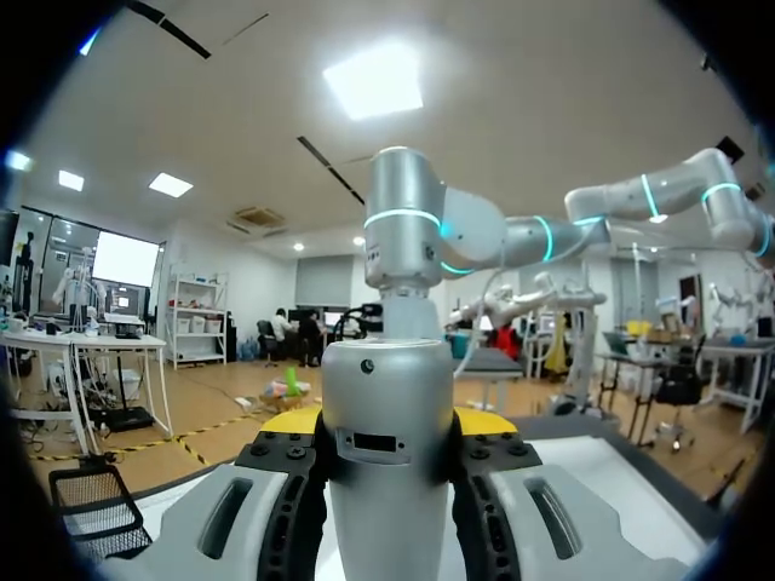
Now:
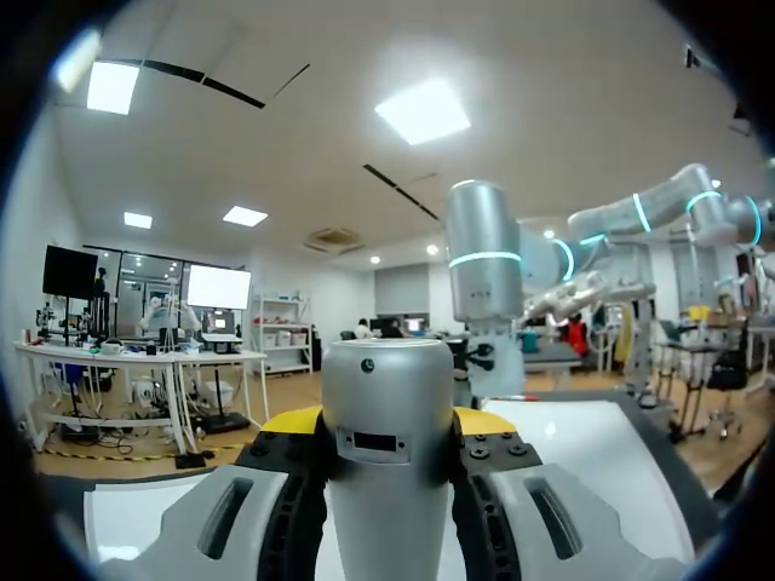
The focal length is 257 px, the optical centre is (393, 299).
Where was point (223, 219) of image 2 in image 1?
[149, 187]
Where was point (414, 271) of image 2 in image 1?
[339, 262]
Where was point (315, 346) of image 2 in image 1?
[230, 335]
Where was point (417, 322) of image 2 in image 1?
[336, 316]
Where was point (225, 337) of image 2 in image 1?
[128, 318]
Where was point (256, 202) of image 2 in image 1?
[181, 171]
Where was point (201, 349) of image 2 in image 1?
[101, 331]
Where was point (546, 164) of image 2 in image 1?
[496, 161]
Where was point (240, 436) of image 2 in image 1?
[143, 436]
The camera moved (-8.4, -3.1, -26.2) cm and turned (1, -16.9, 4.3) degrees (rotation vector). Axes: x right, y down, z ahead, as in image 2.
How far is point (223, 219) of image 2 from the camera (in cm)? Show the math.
In image 1: (149, 187)
Lens distortion: too large to triangulate
Depth ≈ 325.7 cm
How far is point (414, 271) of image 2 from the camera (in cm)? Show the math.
In image 1: (339, 262)
Lens distortion: small
With the camera's turn undone = (339, 262) rotated by (-1, 16.9, -4.3) degrees = (413, 268)
Parallax in y = 268 − 271 = -3 px, too small to triangulate
Depth ≈ 593.8 cm
